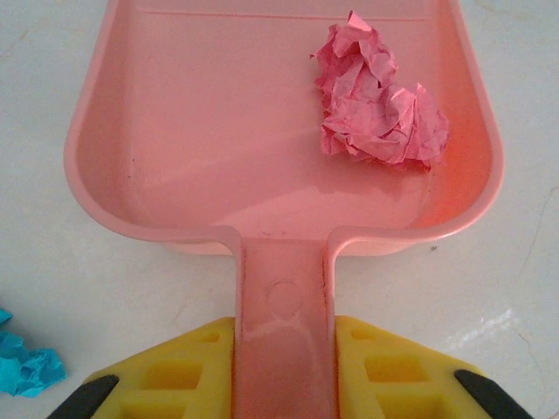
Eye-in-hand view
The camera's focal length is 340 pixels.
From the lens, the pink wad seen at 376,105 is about 13 centimetres away.
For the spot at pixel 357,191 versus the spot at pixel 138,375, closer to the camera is the spot at pixel 138,375.
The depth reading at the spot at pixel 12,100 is 15 centimetres.
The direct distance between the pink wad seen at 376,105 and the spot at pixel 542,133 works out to 8 centimetres.
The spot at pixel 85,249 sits 14 centimetres from the camera.
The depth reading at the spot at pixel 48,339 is 13 centimetres.
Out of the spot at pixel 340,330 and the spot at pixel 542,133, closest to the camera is the spot at pixel 340,330.
